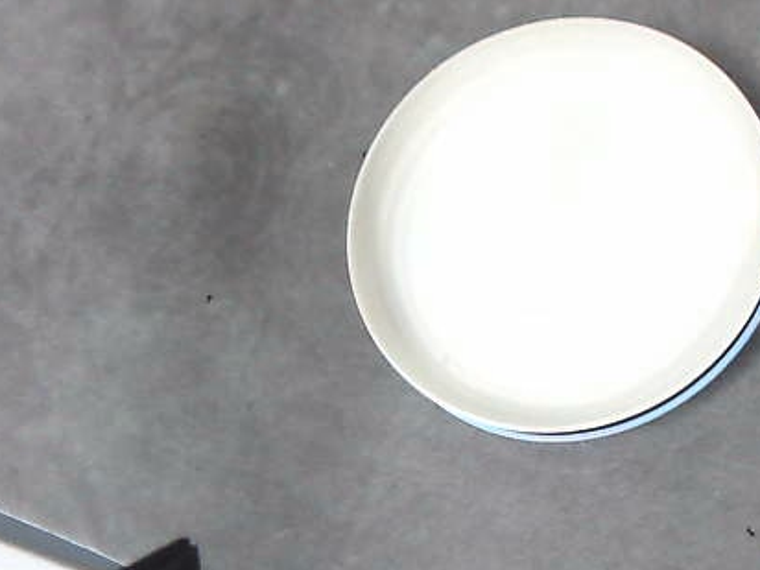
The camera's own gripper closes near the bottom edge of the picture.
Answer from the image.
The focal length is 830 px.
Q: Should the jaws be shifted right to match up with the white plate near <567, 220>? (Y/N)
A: Y.
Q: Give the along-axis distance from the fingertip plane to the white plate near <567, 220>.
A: 12.1 inches.
